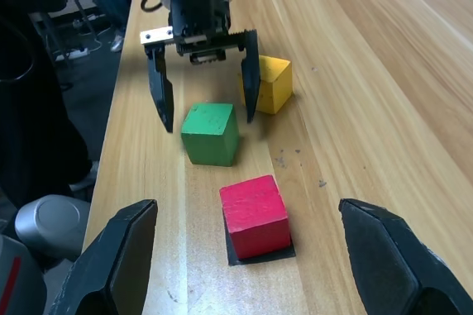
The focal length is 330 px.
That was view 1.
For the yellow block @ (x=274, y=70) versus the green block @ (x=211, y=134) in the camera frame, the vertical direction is up.
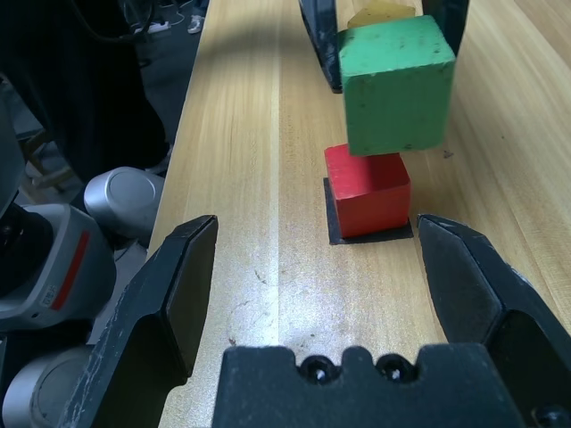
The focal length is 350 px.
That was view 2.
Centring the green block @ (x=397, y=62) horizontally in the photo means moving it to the left.
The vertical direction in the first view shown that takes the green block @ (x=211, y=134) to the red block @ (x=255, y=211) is down.
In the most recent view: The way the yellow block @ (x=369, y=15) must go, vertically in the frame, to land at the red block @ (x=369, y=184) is down.
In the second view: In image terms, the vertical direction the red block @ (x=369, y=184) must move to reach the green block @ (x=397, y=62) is up.
